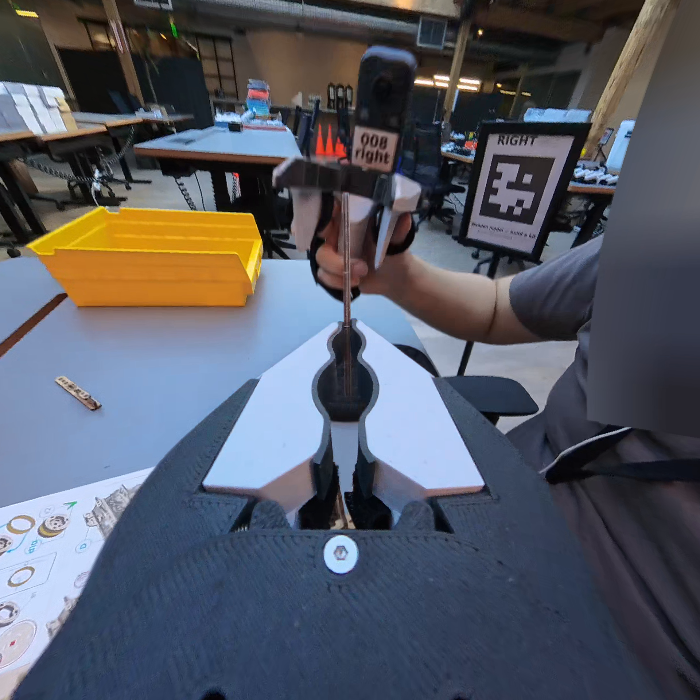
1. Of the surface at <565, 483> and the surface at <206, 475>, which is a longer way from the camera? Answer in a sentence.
When the surface at <565, 483> and the surface at <206, 475> are compared by camera distance, the farther is the surface at <565, 483>.
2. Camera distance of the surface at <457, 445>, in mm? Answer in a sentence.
The distance between the lens and the surface at <457, 445> is 73 mm.
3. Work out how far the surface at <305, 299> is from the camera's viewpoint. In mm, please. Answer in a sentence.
The camera sees the surface at <305, 299> at a depth of 562 mm.
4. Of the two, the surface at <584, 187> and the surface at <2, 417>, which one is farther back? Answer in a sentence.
In this photo, of the surface at <584, 187> and the surface at <2, 417>, the more distant one is the surface at <584, 187>.
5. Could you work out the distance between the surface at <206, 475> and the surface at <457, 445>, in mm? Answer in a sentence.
Measured in 3D, the distance from the surface at <206, 475> to the surface at <457, 445> is 60 mm.
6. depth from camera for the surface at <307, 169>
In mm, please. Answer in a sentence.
In camera coordinates, the surface at <307, 169> has a depth of 175 mm.
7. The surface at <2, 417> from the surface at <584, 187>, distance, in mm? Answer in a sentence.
The distance separating the surface at <2, 417> and the surface at <584, 187> is roughly 2743 mm.
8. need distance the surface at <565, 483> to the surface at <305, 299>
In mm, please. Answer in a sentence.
From the surface at <565, 483> to the surface at <305, 299> it is 465 mm.
